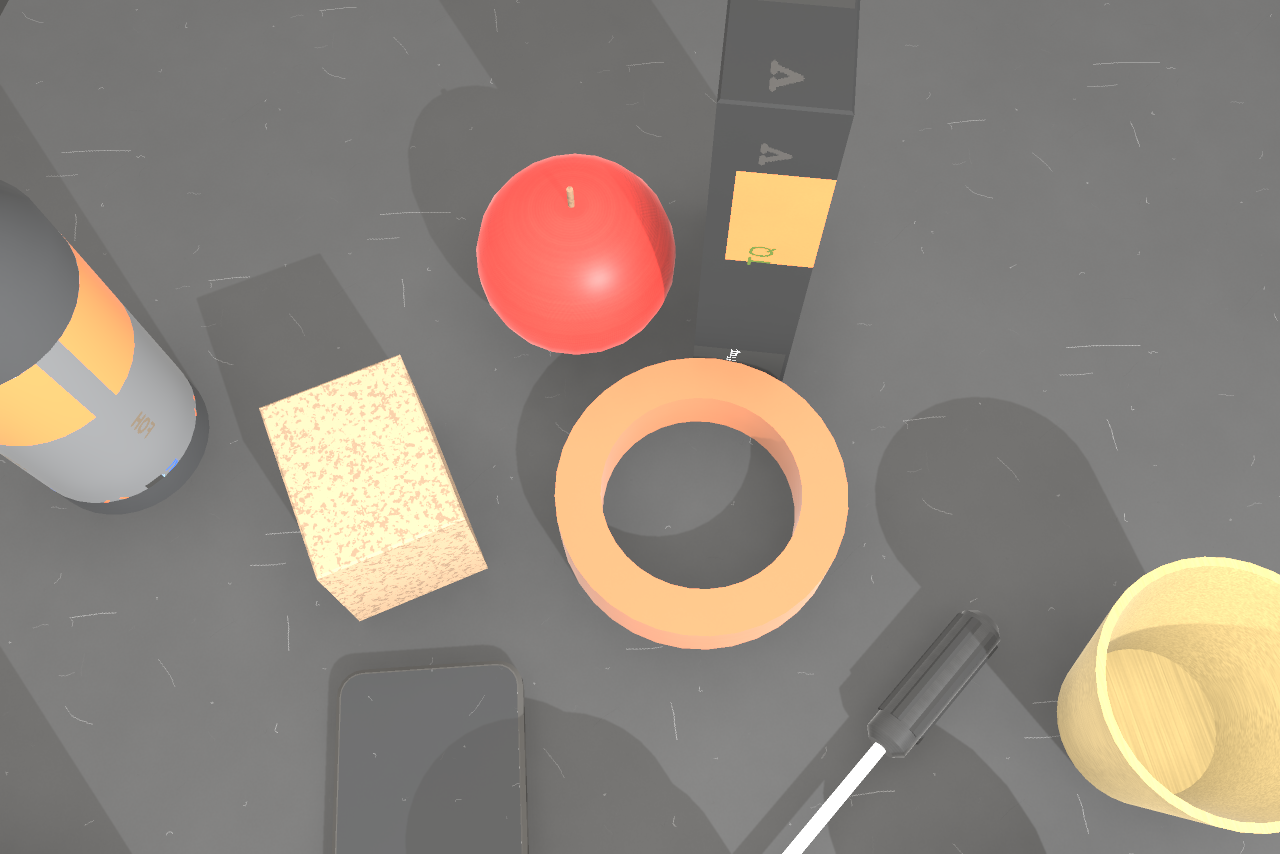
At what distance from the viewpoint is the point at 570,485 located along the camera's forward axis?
438 mm

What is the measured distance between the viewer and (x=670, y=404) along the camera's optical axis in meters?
0.453

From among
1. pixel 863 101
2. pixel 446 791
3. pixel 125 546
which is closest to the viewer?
pixel 446 791

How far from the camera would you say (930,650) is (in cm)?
42.7

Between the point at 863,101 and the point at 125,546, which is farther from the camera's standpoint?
the point at 863,101

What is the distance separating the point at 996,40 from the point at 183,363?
15.56 inches

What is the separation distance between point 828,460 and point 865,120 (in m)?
0.179

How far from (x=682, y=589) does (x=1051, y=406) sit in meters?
0.176

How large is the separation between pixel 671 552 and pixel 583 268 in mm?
115

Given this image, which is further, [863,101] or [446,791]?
[863,101]

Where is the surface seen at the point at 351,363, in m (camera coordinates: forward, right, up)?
(0.484, -0.120, 0.026)

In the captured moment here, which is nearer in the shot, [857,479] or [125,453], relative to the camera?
[125,453]

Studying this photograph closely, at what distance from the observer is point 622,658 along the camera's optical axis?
438 millimetres

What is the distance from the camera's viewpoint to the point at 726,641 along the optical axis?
0.429 metres

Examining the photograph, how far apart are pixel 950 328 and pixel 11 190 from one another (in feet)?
1.151

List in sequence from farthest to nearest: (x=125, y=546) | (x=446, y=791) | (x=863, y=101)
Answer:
(x=863, y=101) > (x=125, y=546) > (x=446, y=791)

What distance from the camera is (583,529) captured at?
432mm

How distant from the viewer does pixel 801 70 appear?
0.316 metres

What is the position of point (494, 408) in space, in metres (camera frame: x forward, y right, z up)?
(0.477, -0.060, 0.008)

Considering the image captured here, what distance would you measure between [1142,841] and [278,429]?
0.338m

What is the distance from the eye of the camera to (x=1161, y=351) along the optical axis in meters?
0.486

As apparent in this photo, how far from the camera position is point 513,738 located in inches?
16.50

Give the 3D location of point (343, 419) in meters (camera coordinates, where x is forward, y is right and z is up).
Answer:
(0.405, -0.103, 0.003)
